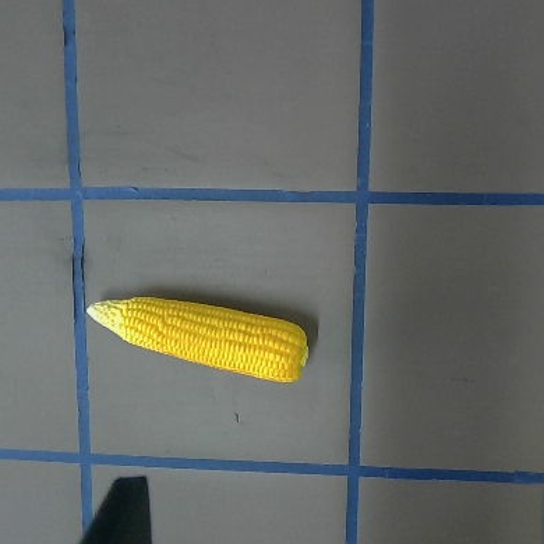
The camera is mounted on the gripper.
Prompt: What is the real-world size of the corn at its longest? Answer in cm.
Response: about 18.5 centimeters

Prompt: What depth would a depth sensor at the camera report for the corn? Answer in cm.
Response: about 50.7 centimeters

Prompt: For a two-finger grasp, how wide is the corn? Answer in cm.
Response: about 4.8 centimeters

